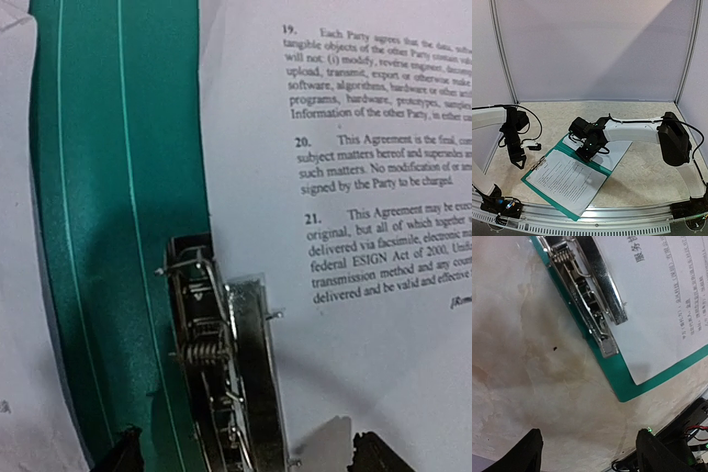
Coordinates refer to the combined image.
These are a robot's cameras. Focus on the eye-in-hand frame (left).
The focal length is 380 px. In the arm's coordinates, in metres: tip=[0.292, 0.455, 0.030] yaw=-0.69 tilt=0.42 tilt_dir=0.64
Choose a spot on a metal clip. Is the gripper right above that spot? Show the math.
Metal clip: pixel (226, 374)
Where the gripper would land: (245, 444)
Offset right in the picture ~ -0.005 m
Offset up in the picture ~ 0.023 m
Picture right, in the arm's axes = (cos(yaw), sin(yaw)) = (cos(-0.69), sin(-0.69)) = (0.771, -0.637)
Picture up, in the arm's axes = (-sin(yaw), cos(yaw)) = (0.637, 0.771)
Move = offset right * picture right + offset up * picture up = -0.005 * (0.771, -0.637) + 0.023 * (0.637, 0.771) = (0.011, 0.021) m
New position = tip + move = (0.292, 0.455) + (0.011, 0.021) = (0.303, 0.476) m
Length of the move = sqrt(0.011**2 + 0.021**2) = 0.024 m
Lined up (within 0.02 m)? 0.024 >= 0.02, so no
